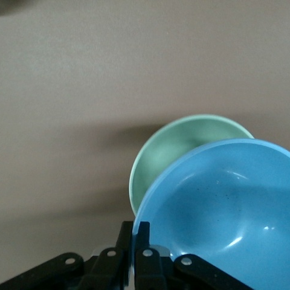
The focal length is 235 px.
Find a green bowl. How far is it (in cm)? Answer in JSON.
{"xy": [178, 145], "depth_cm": 25.0}
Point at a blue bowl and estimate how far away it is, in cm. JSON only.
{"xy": [238, 211], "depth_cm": 18.2}
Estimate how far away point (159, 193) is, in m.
0.162
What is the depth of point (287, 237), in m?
0.170
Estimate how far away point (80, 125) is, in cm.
24.8
